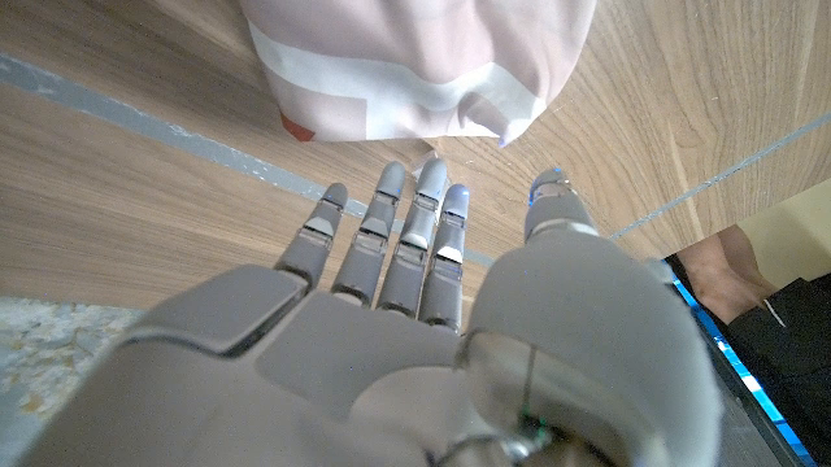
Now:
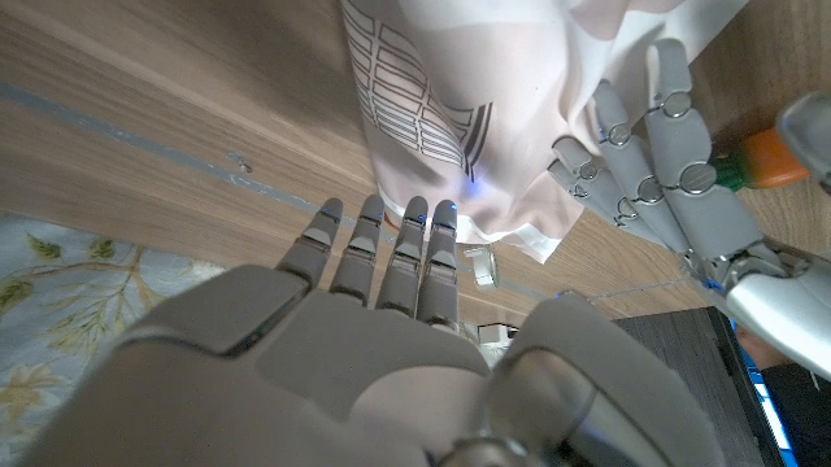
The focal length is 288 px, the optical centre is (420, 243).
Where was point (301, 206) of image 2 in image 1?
[139, 128]
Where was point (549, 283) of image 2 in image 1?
[524, 244]
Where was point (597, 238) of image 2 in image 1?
[574, 145]
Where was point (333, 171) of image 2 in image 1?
[163, 17]
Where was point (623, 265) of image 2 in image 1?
[602, 195]
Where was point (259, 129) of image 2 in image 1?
out of view
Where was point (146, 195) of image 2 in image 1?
out of view
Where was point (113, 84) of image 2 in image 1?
out of view
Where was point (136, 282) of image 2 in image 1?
out of view
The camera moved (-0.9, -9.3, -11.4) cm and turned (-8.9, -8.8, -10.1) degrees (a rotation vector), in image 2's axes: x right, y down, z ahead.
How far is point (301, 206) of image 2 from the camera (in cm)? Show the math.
In image 1: (139, 128)
Lens distortion: small, but non-square pixels can throw off triangulation
Depth ≈ 31.6 cm
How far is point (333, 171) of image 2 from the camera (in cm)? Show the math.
In image 1: (163, 17)
Lens distortion: small, but non-square pixels can throw off triangulation
Depth ≈ 26.3 cm
